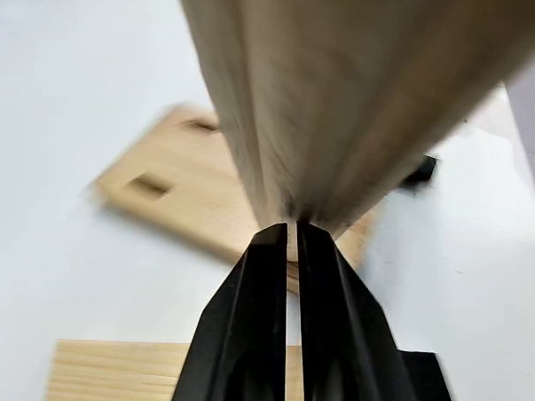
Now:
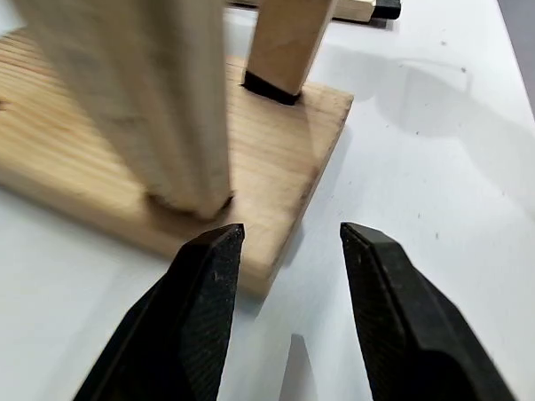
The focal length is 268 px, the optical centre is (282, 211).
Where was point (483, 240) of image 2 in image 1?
[487, 267]
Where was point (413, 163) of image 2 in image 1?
[427, 210]
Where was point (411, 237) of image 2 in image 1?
[435, 272]
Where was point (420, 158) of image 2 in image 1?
[432, 205]
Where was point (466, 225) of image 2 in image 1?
[473, 257]
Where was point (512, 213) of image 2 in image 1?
[507, 241]
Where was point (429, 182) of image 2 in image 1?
[442, 225]
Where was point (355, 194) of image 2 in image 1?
[389, 243]
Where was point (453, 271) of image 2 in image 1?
[468, 294]
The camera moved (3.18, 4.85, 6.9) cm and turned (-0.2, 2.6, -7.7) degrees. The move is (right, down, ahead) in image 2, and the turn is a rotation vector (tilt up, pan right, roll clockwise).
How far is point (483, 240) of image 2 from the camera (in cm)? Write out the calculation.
Match in image 1: (487, 267)
Lens distortion: small
Corrected for the turn = (487, 267) rotated by (0.2, -2.6, 7.7) degrees = (459, 290)
Shift in y = 290 - 240 = 50 px
Pixels from centre = 290 - 211 = 79 px
Depth = (focal length · move down - pixels from centre · move ahead) / shift = (268 · 4.85 - 79 · 6.9) / 50 = (1299.8 - 545.1) / 50 = 754.7 / 50 = 15.1 cm
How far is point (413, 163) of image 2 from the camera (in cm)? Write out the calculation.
Match in image 1: (427, 210)
Lens distortion: small
Corrected for the turn = (427, 210) rotated by (0.2, -2.6, 7.7) degrees = (411, 227)
Shift in y = 227 - 163 = 64 px
Pixels from centre = 227 - 211 = 16 px
Depth = (focal length · move down - pixels from centre · move ahead) / shift = (268 · 4.85 - 16 · 6.9) / 64 = (1299.8 - 110.4) / 64 = 1189.4 / 64 = 18.6 cm
